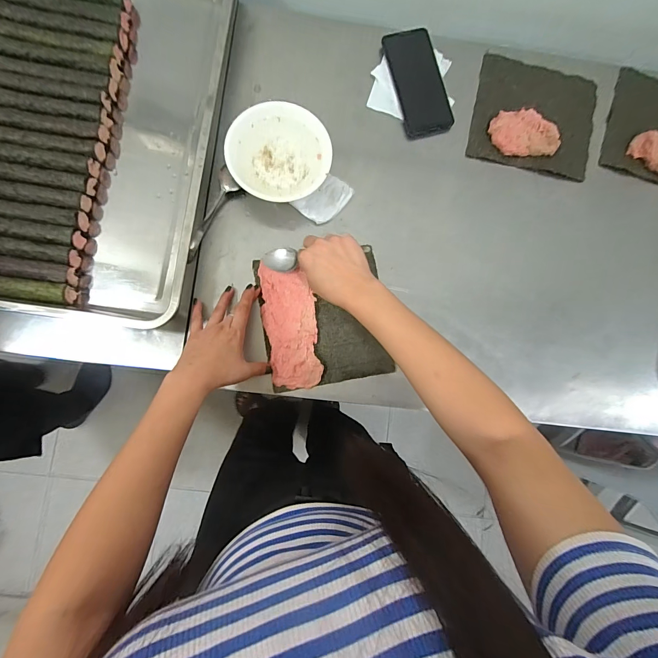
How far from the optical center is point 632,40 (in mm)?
678

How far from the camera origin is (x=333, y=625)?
0.492 ft

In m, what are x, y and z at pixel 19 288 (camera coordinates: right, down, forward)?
(-0.410, -0.053, 0.447)

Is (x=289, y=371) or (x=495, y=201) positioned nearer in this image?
(x=289, y=371)

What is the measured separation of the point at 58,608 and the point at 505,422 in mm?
375

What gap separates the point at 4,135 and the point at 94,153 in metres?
0.117

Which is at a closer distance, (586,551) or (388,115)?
(586,551)

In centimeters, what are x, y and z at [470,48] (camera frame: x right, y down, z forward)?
(23.2, -45.8, 56.5)

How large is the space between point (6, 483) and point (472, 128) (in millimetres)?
1660

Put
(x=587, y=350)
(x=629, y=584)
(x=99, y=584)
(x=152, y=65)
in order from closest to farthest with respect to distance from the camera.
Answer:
1. (x=629, y=584)
2. (x=99, y=584)
3. (x=587, y=350)
4. (x=152, y=65)

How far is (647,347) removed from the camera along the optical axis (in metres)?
0.519

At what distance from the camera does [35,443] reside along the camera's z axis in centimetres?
71.1

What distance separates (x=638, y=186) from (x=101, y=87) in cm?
83.8

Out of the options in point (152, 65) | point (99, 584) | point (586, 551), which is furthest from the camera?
point (152, 65)

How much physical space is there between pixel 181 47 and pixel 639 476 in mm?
1572

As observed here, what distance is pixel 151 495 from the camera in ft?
1.016

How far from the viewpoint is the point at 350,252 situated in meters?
0.398

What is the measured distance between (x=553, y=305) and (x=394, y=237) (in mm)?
262

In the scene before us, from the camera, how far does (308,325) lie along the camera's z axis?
486mm

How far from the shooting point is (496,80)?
0.556m

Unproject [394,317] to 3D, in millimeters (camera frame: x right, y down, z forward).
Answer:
(70, -12, 364)

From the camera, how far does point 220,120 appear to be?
0.525m
